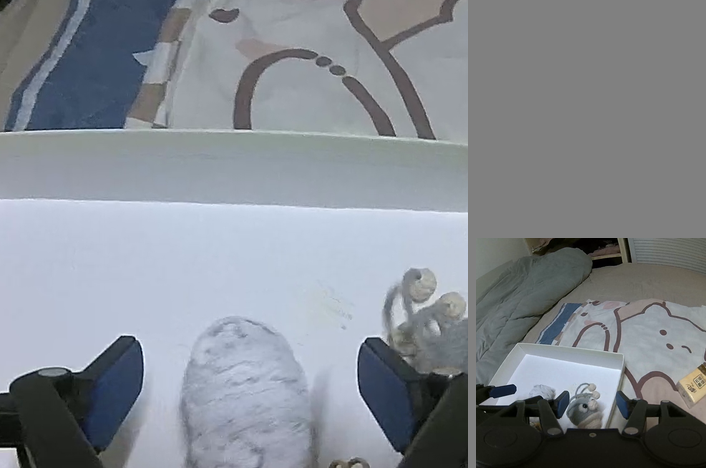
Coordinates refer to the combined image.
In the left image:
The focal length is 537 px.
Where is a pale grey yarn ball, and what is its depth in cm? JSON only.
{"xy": [248, 406], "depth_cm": 18.1}
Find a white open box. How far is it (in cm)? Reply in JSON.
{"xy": [223, 159], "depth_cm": 27.1}
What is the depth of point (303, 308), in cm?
25.1
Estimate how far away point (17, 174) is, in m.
0.279
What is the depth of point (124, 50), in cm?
38.6
